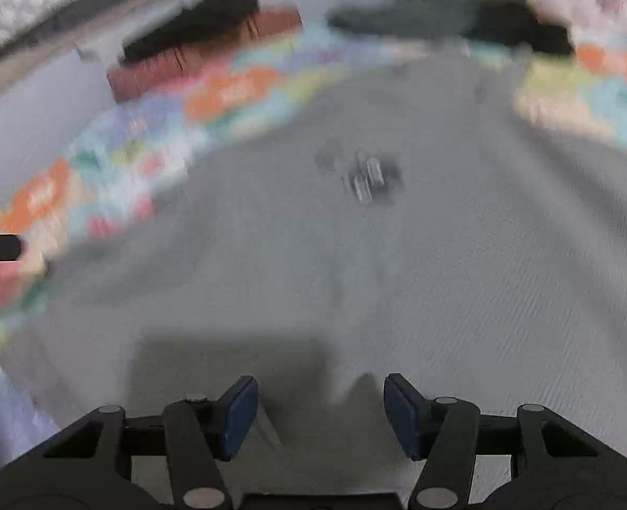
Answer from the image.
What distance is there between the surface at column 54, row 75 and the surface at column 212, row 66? Around 49.0 cm.
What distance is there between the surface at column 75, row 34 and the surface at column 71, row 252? Around 79.3 cm.
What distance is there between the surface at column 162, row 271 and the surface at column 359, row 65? Around 39.6 cm.
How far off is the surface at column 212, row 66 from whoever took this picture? Somewhere near 65.1 cm.
